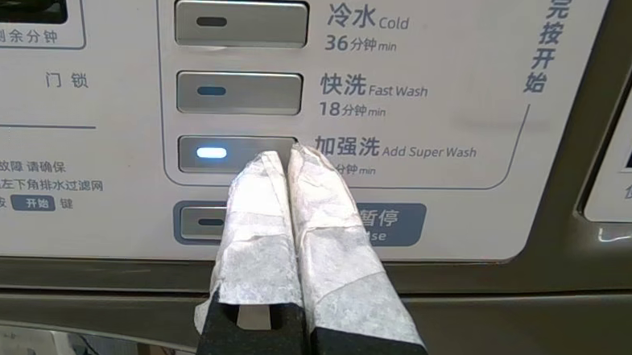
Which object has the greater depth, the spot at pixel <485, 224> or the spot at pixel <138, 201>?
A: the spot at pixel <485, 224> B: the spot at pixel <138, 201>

A

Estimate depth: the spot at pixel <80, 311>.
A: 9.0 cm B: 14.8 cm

B

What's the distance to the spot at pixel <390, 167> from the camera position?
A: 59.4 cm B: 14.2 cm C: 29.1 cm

B

